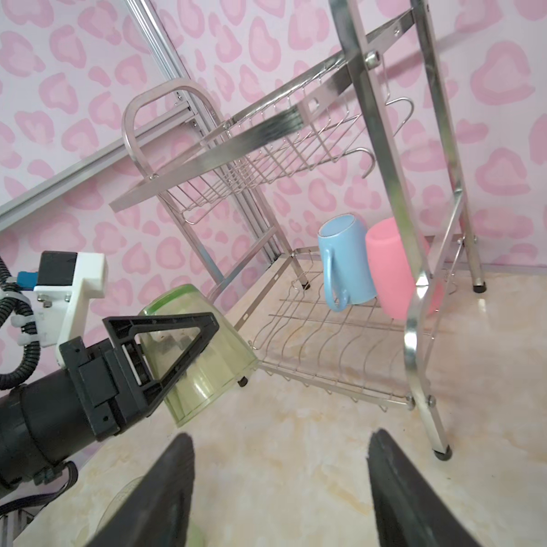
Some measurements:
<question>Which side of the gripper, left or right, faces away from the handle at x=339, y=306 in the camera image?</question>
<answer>left</answer>
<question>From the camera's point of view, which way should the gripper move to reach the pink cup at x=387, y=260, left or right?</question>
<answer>right</answer>
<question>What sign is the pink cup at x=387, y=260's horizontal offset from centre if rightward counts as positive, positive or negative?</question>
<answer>positive</answer>
